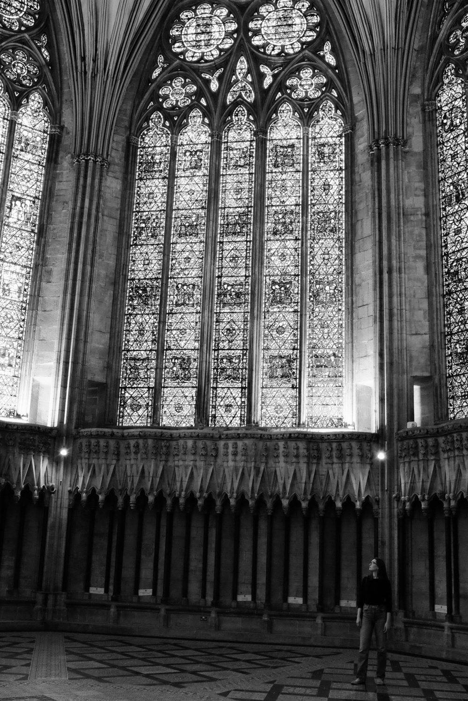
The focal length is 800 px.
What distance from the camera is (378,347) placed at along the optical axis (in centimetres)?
1962

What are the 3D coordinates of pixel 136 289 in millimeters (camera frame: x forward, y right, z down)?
(22578, -2728, -1716)

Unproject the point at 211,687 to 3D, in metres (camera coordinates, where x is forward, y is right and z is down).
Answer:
(12.27, -0.34, 5.15)

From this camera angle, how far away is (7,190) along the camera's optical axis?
22281 mm

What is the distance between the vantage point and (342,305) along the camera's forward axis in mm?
21250

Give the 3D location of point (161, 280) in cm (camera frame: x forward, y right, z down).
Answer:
(2256, -204, -196)

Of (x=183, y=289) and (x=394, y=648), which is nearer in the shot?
(x=394, y=648)

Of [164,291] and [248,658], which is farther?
[164,291]

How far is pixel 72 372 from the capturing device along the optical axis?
819 inches

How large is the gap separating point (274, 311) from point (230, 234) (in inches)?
104

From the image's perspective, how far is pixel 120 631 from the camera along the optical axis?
18.9m

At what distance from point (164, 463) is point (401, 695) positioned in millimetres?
9115

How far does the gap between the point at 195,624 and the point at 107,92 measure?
47.5 ft

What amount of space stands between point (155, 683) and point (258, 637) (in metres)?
6.38

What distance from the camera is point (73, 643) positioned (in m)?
16.8

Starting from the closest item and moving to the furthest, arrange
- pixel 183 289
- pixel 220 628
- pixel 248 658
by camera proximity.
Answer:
1. pixel 248 658
2. pixel 220 628
3. pixel 183 289

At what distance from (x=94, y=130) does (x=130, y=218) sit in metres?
2.61

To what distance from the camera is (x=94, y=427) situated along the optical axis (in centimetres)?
2066

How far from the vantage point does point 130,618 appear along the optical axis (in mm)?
19250

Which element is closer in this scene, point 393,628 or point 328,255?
point 393,628

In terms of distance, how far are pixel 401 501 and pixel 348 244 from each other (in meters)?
7.06

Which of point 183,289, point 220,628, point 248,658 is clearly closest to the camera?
point 248,658

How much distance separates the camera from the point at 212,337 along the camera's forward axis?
2180 cm
